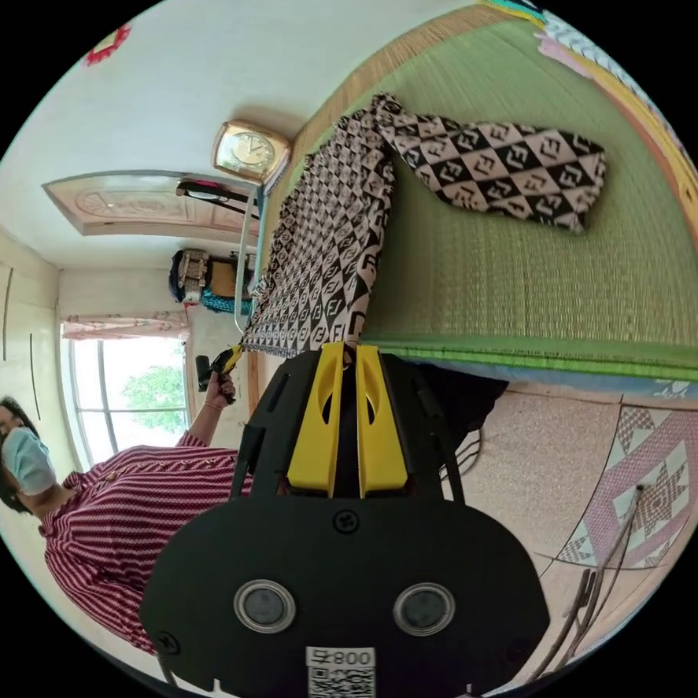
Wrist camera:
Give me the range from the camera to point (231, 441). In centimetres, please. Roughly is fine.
About 312 cm from the camera.
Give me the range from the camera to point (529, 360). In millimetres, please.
Somewhere near 179 mm.
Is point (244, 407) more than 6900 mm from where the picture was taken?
no
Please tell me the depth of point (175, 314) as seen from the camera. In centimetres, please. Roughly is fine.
About 245 cm.
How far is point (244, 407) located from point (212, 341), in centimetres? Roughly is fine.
Just about 114 cm.
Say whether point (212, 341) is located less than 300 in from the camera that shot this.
yes
